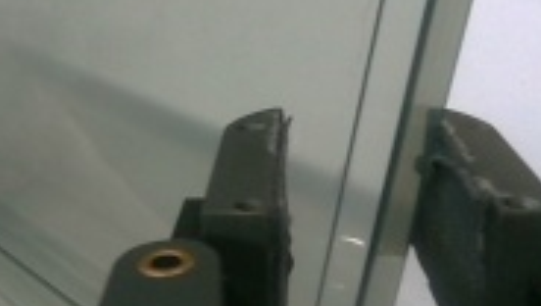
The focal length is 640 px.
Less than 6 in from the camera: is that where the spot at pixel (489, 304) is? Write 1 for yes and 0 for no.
1
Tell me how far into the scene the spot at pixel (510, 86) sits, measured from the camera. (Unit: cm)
Approx. 18.8 cm
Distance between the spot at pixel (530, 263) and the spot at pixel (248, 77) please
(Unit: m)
Approx. 0.100 m
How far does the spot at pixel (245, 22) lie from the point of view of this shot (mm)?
Approx. 168 mm
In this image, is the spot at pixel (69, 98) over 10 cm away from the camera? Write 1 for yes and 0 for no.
1
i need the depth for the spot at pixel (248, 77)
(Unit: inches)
Approx. 6.4 in
